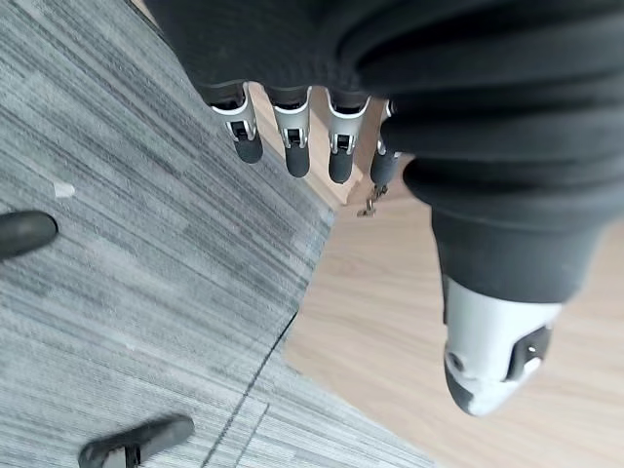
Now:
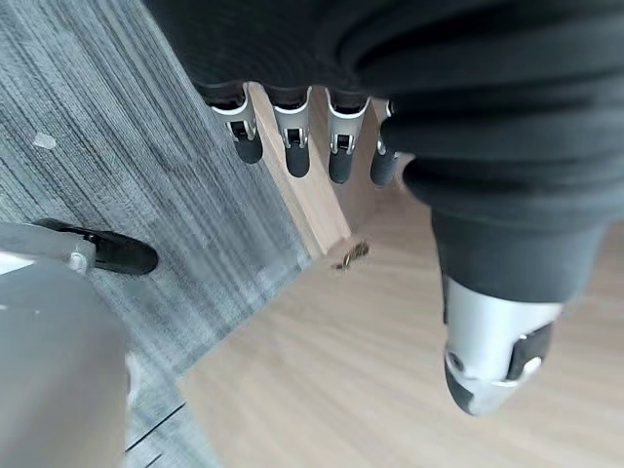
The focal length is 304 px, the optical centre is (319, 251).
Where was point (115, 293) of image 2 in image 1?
[181, 300]
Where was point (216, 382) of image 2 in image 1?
[290, 343]
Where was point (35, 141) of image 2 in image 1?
[56, 194]
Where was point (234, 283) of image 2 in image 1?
[273, 257]
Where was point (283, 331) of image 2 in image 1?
[332, 287]
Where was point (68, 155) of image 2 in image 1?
[90, 195]
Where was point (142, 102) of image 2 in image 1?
[130, 117]
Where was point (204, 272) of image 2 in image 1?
[245, 257]
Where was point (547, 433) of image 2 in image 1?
[596, 317]
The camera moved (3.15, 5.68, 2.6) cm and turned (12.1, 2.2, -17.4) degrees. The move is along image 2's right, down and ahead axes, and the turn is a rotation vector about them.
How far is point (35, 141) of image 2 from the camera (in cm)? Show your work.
Match in image 1: (56, 194)
Lens distortion: small
Without the rotation = (56, 194) rotated by (-12.1, -2.2, 17.4) degrees = (67, 181)
Disparity in y = 181 - 141 = 40 px
Pixels from centre = 181 - 251 = -70 px
Depth = (focal length * move down - pixels from centre * move ahead) / disparity = (304 * 5.68 - (-70) * 2.6) / 40 = (1726.72 - (-182)) / 40 = 1908.72 / 40 = 47.7 cm
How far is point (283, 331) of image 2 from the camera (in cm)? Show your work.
Match in image 1: (332, 287)
Lens distortion: small
Without the rotation = (332, 287) rotated by (-12.1, -2.2, 17.4) degrees = (299, 354)
Disparity in y = 354 - 331 = 23 px
Pixels from centre = 354 - 251 = 103 px
Depth = (focal length * move down - pixels from centre * move ahead) / disparity = (304 * 5.68 - 103 * 2.6) / 23 = (1726.72 - 267.8) / 23 = 1458.92 / 23 = 63.4 cm
